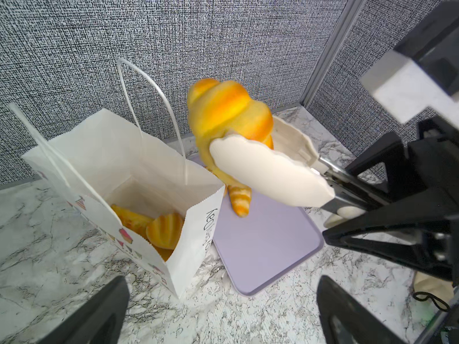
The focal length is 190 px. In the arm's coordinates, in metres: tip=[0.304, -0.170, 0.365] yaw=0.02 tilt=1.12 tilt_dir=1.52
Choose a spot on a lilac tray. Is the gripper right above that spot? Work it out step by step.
Lilac tray: pixel (262, 243)
Going straight down, the gripper lands at: (194, 320)
Gap right in the image: about 0.161 m
Gap up in the image: about 0.147 m
Image right, in the arm's axes = (cos(yaw), sin(yaw)) = (cos(0.02), sin(0.02)) = (1.000, 0.020)
Image up, in the arm's axes = (-sin(yaw), cos(yaw)) = (-0.020, 1.000)
Move = gap right * image right + gap up * image up = 0.161 * (1.000, 0.020) + 0.147 * (-0.020, 1.000) = (0.158, 0.150) m
New position = tip + move = (0.304, -0.170) + (0.158, 0.150) = (0.462, -0.020) m
Length of the move = sqrt(0.158^2 + 0.150^2) = 0.218 m
Lined up (within 0.02 m)? 0.218 >= 0.02, so no
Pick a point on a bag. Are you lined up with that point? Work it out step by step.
Bag: pixel (104, 164)
Going straight down, the gripper lands at: (194, 320)
Gap right in the image: about -0.174 m
Gap up in the image: about 0.203 m
Image right, in the arm's axes = (cos(yaw), sin(yaw)) = (cos(0.02), sin(0.02)) = (1.000, 0.020)
Image up, in the arm's axes = (-sin(yaw), cos(yaw)) = (-0.020, 1.000)
Move = gap right * image right + gap up * image up = -0.174 * (1.000, 0.020) + 0.203 * (-0.020, 1.000) = (-0.178, 0.200) m
New position = tip + move = (0.304, -0.170) + (-0.178, 0.200) = (0.126, 0.030) m
Length of the move = sqrt((-0.178)^2 + 0.200^2) = 0.268 m
Lined up (within 0.02 m)? 0.268 >= 0.02, so no
